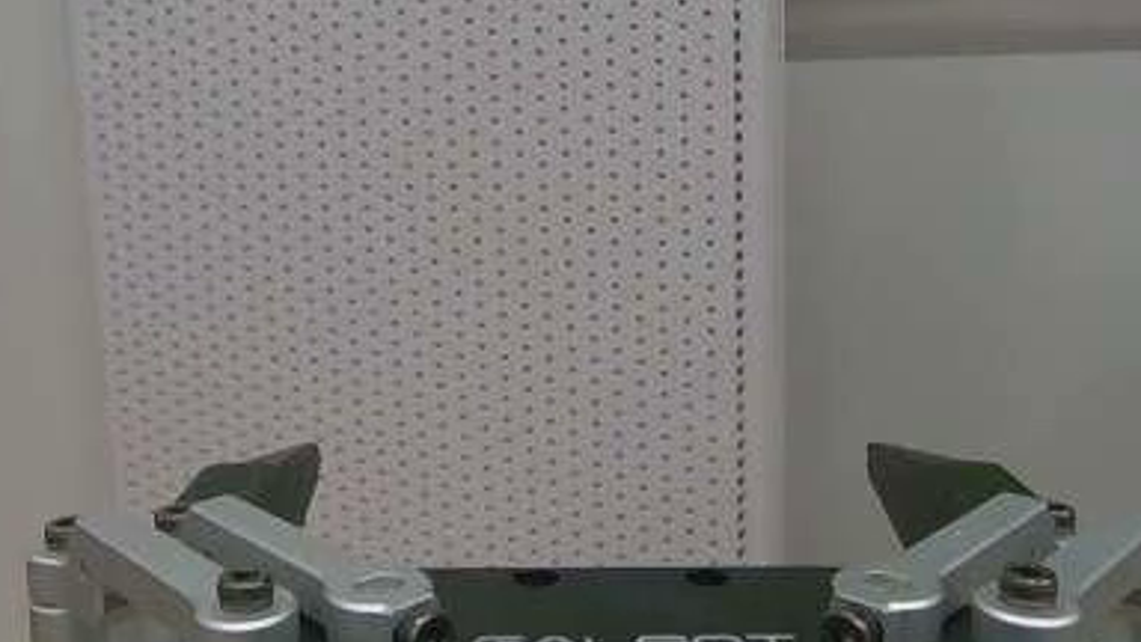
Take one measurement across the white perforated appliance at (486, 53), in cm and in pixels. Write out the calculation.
Actual size ~ 53.6 cm
Opposite edges: (77, 69), (778, 42)
Apparent size = sqrt((778 - 77)**2 + (69 - 42)**2) = 702 px
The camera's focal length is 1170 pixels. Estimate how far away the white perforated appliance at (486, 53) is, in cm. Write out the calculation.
Distance = focal length * actual size / apparent size = 1170 * 53.6 / 702 = 89.3 cm
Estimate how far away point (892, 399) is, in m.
1.345
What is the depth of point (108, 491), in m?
0.977
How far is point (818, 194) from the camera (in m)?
1.326
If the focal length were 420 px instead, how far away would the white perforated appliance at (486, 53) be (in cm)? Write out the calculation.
Distance = focal length * actual size / apparent size = 420 * 53.6 / 702 = 32.1 cm
